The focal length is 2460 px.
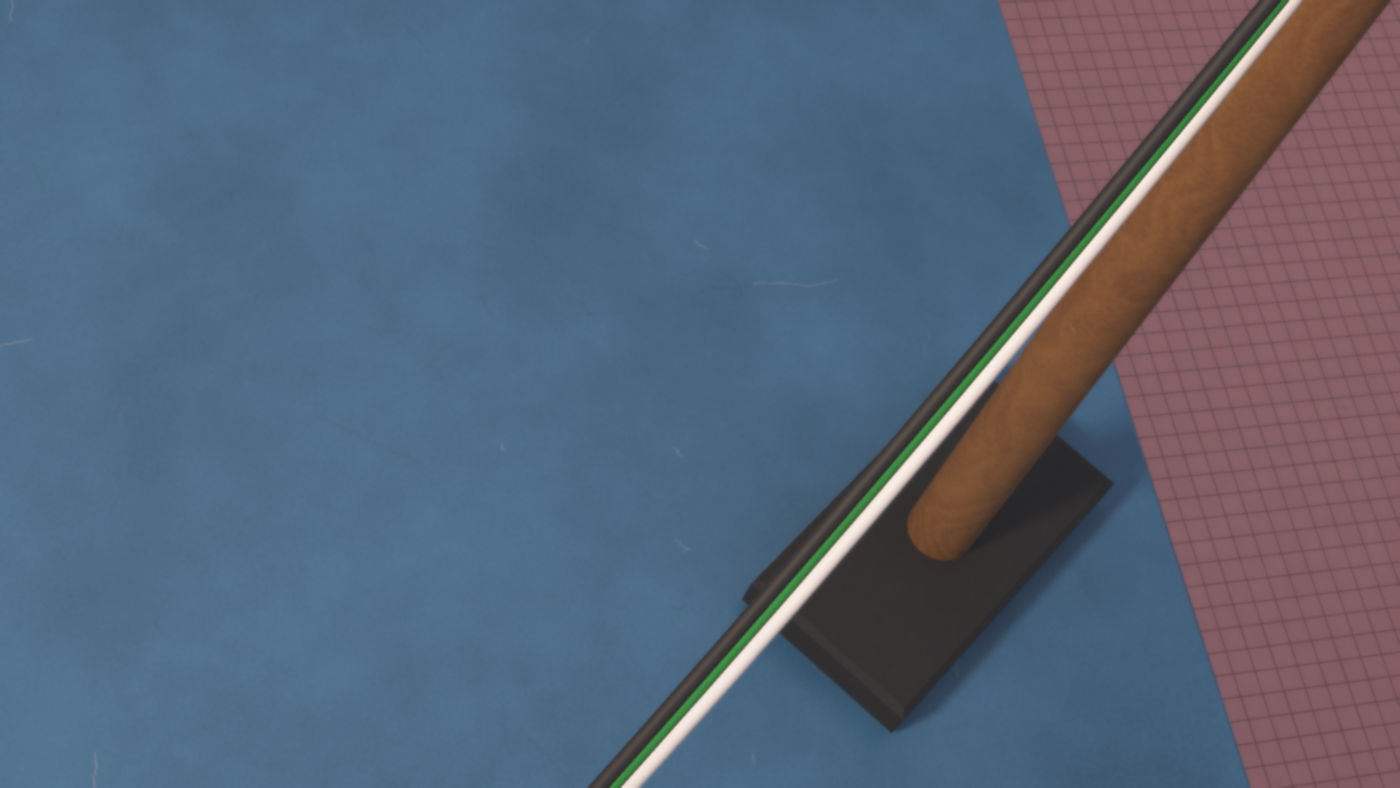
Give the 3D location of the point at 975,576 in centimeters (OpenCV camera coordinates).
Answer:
(7.9, 5.2, 70.2)

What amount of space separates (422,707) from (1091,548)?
0.208 meters

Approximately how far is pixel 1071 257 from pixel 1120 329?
0.529 feet

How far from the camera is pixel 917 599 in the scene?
694 millimetres

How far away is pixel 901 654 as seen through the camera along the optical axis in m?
0.685

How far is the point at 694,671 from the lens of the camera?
16.86 inches

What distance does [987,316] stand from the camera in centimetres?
76.4

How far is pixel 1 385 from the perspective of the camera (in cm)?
67.8

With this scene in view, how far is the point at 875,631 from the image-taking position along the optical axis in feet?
2.252

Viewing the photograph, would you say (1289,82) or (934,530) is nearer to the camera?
(1289,82)

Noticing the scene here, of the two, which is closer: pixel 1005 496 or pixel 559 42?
pixel 1005 496

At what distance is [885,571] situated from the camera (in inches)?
27.41

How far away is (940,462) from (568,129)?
0.157 m

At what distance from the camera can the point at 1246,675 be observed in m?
1.457

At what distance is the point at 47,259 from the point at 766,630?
307 millimetres

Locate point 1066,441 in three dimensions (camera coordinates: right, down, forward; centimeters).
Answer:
(11.2, 1.4, 74.9)

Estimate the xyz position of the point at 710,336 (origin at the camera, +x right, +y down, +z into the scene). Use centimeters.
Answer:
(0.3, -1.7, 73.8)

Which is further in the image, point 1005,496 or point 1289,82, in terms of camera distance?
point 1005,496

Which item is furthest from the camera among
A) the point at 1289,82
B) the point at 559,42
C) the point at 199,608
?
the point at 559,42

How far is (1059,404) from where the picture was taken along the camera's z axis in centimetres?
62.0

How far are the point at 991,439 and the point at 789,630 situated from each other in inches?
3.41

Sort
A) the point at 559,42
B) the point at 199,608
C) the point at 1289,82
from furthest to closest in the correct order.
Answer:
the point at 559,42 > the point at 199,608 > the point at 1289,82
